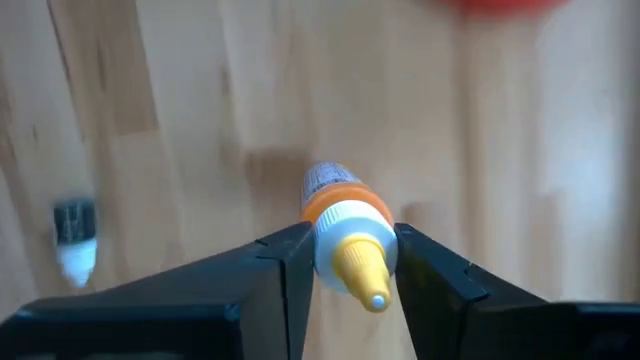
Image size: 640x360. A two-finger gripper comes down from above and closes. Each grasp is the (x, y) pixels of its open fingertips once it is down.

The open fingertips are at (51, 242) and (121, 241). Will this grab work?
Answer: Yes

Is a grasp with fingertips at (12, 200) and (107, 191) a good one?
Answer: No

